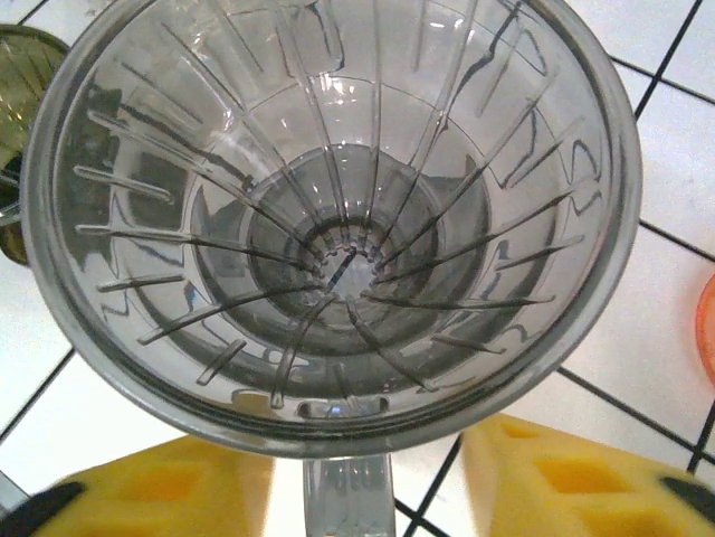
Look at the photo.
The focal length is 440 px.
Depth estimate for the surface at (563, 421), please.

220 mm.

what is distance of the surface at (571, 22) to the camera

88 mm.

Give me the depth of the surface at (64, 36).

310 mm.

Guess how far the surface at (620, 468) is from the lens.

66 mm.

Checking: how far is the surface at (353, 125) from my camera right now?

154 mm.

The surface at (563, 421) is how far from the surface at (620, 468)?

173 mm.

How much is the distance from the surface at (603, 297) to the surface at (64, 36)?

385 mm.

